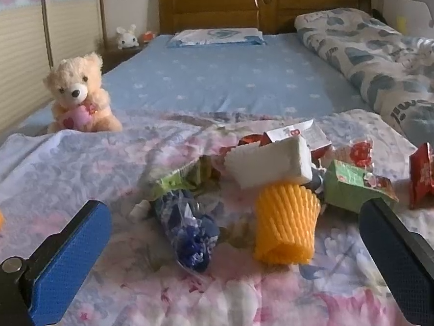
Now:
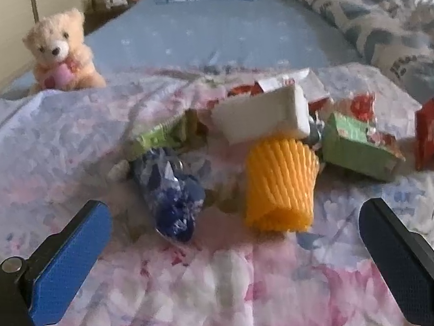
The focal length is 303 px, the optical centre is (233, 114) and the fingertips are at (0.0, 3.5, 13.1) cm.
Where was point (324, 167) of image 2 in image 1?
[325, 208]
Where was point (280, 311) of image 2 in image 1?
out of view
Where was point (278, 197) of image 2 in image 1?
[284, 235]
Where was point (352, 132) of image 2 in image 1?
[351, 178]
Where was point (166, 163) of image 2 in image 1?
[185, 204]
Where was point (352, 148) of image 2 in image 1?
[350, 191]
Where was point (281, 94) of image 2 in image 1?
[287, 144]
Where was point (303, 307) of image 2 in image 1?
out of view
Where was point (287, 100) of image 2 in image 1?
[292, 150]
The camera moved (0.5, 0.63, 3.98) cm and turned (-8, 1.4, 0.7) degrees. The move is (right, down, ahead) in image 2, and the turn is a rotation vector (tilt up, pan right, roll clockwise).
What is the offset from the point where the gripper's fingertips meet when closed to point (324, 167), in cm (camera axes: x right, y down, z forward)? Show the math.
Same point in image 1: (325, 208)
Lens distortion: too large to triangulate
Estimated depth ≈ 29.2 cm
Right of the camera ≈ 9.2 cm
Down from the camera ≈ 5.3 cm
From the fingertips = (right, down, depth) − fingertips = (9.2, 5.3, 29.2) − (0.0, 3.5, 13.1) = (9.2, 1.8, 16.1) cm
Between the fingers? no
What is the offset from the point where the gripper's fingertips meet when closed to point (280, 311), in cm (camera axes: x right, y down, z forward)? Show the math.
Same point in image 1: out of view, so can't triangulate
Estimated depth ≈ 17.8 cm
Right of the camera ≈ 3.3 cm
Down from the camera ≈ 13.7 cm
From the fingertips = (right, down, depth) − fingertips = (3.3, 13.7, 17.8) − (0.0, 3.5, 13.1) = (3.3, 10.2, 4.7) cm
Between the fingers? no
